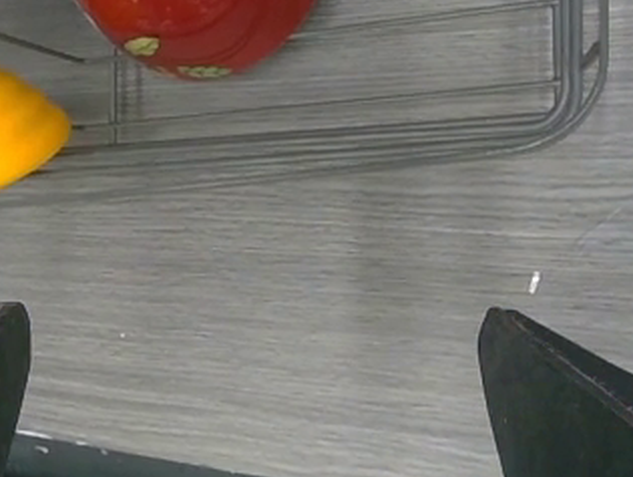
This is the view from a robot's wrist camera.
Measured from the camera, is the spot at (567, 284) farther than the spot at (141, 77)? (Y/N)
N

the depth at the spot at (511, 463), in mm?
134

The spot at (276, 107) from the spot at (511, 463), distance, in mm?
238

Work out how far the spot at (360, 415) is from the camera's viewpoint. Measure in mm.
338

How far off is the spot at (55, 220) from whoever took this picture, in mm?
389

